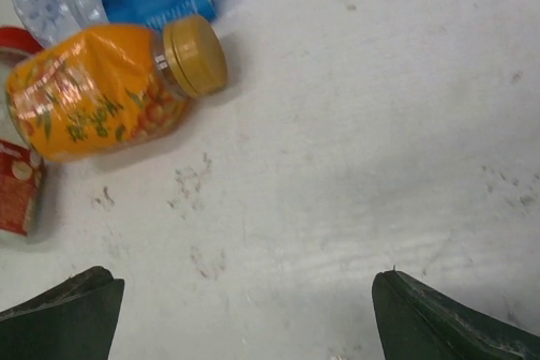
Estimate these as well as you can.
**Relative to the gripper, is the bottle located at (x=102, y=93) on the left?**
yes

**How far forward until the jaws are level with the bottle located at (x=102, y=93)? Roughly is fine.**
around 0.13 meters

